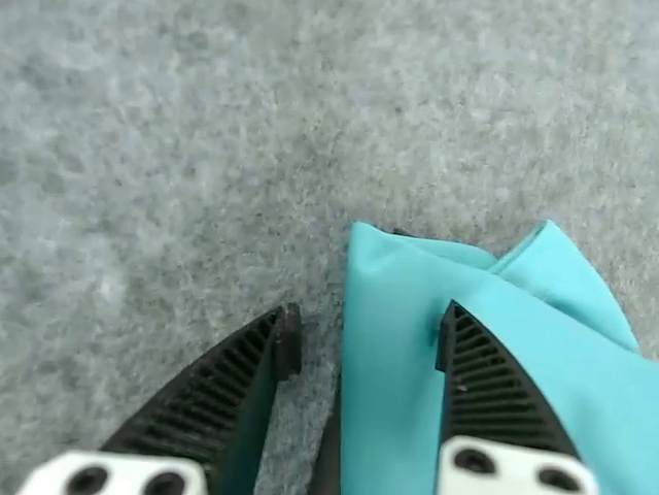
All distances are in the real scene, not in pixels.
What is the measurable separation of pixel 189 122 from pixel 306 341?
7.2cm

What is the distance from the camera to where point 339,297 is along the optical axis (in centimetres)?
15.0

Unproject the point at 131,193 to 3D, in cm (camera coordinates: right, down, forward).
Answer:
(-4.8, -1.2, 12.1)

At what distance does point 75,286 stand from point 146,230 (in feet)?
0.070

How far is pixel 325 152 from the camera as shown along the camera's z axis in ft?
0.490

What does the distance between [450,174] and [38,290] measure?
137 millimetres

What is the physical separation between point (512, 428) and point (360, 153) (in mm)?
98

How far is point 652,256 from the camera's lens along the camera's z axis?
24.6cm

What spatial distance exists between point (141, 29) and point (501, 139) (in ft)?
0.455

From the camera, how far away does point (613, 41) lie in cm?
23.2

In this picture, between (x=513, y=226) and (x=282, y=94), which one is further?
(x=513, y=226)

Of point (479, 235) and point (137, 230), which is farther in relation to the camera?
point (479, 235)

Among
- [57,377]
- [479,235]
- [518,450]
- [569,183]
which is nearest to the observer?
[518,450]

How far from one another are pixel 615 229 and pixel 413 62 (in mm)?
137

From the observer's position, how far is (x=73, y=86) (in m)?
0.116

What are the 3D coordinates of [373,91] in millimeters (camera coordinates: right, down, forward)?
(19, -51, 159)

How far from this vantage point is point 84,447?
0.113 metres

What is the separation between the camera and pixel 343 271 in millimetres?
150

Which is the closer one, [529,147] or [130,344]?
[130,344]

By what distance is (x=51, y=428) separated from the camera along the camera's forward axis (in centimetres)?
11.0

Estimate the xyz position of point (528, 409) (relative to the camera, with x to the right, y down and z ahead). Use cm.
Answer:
(3.8, 3.0, 8.6)

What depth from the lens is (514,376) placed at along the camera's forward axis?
0.307 feet

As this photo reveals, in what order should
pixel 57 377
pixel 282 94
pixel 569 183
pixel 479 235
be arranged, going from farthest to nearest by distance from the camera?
pixel 569 183, pixel 479 235, pixel 282 94, pixel 57 377
